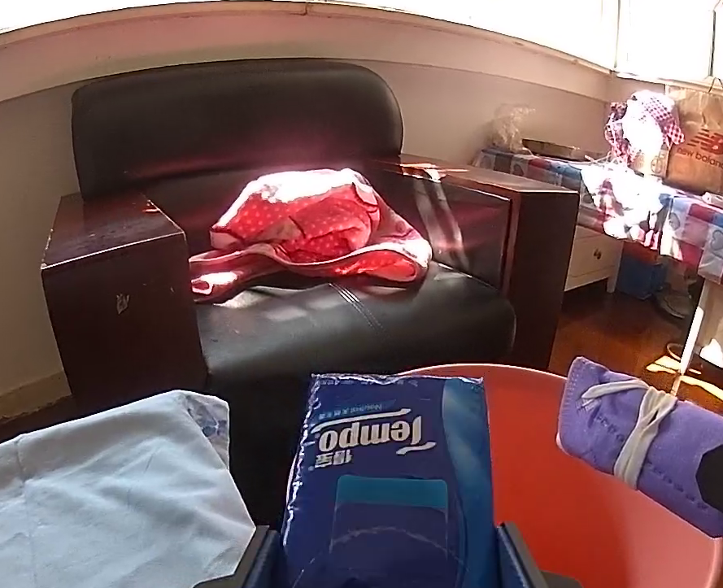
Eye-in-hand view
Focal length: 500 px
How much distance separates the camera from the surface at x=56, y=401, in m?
1.187
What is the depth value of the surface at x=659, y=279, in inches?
73.3
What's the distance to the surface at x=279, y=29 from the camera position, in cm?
118.9
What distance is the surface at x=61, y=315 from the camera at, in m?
0.511
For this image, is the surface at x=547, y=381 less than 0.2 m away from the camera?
No
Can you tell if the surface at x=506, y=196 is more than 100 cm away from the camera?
No
